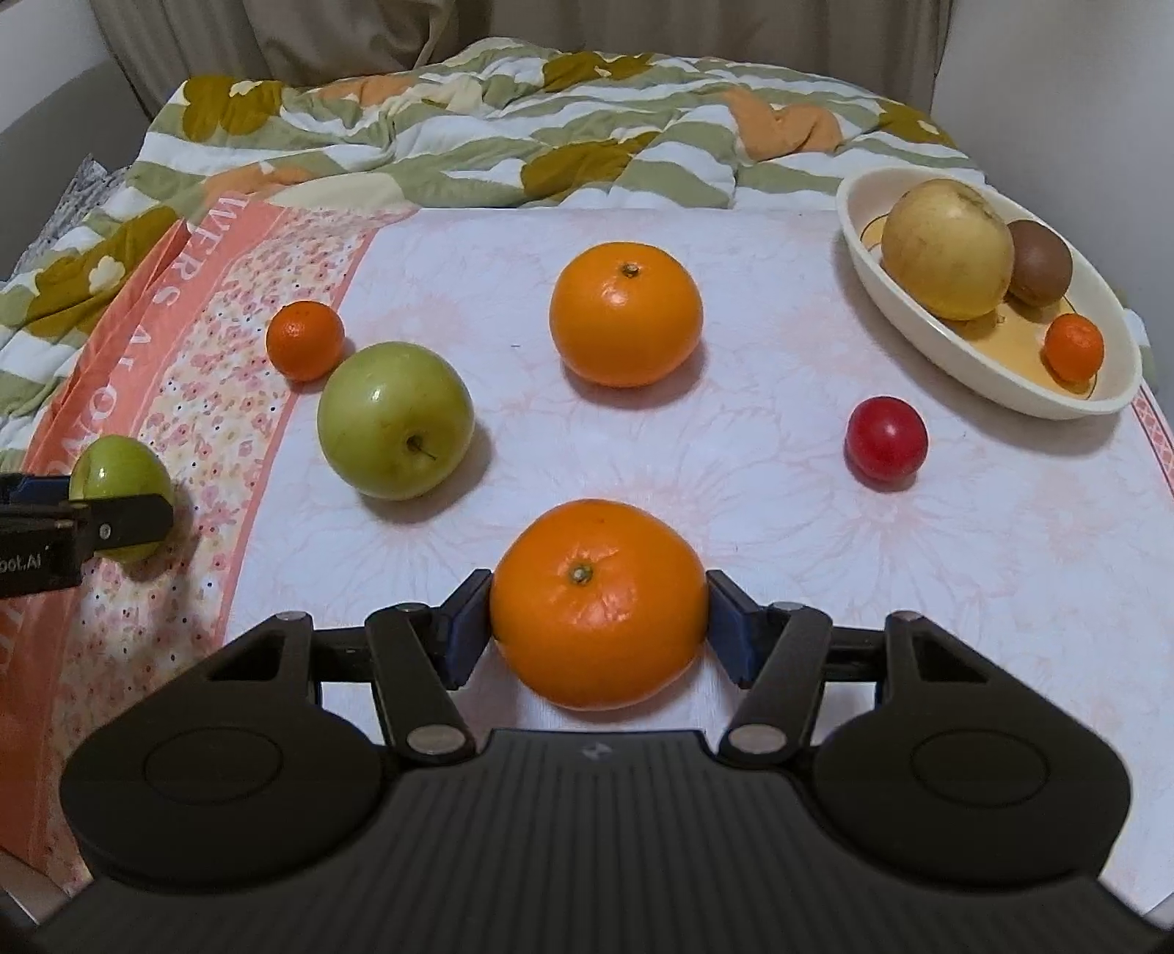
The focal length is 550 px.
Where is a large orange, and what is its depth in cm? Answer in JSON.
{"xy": [596, 597], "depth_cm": 11.3}
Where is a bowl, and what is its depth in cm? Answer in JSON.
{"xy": [866, 197], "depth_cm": 26.1}
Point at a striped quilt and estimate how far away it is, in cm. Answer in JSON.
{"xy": [507, 124], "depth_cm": 75.7}
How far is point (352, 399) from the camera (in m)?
0.162
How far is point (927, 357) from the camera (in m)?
0.222
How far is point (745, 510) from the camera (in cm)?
18.5
